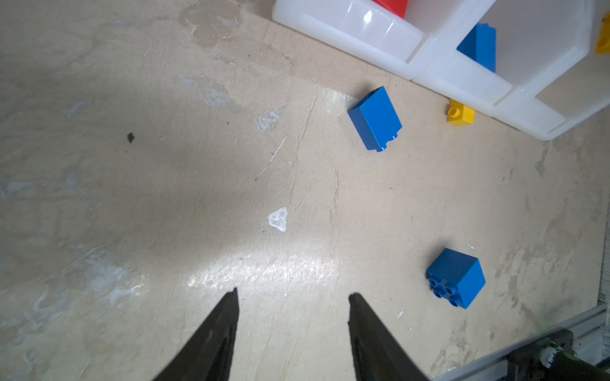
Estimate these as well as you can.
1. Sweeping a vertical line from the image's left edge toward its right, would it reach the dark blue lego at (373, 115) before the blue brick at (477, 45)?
Yes.
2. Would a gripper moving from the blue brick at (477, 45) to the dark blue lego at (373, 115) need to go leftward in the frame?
Yes.
